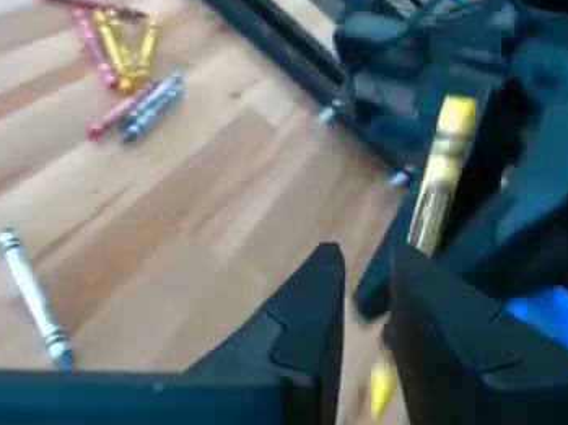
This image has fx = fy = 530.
Slicing the image top to bottom at a point between the grey crayon at 56,342 and the yellow crayon at 458,116, would the yellow crayon at 458,116 be in the right or left half?
Answer:
right
Picture this frame reflected across its horizontal center line. On which side of the grey crayon at 56,342, left or right, does the yellow crayon at 458,116 land?
Answer:
right
Treating the picture as a map oriented with south at the top, which is further south: the yellow crayon at 458,116 or the grey crayon at 56,342?
Answer:
the yellow crayon
